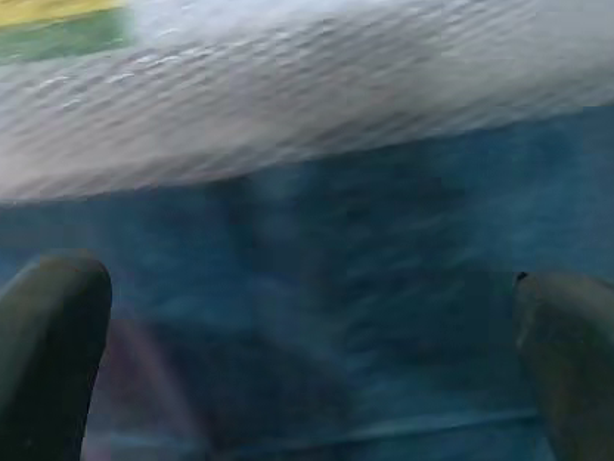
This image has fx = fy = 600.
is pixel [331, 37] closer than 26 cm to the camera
yes

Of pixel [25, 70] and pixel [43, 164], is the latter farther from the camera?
yes

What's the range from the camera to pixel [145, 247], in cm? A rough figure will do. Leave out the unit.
27

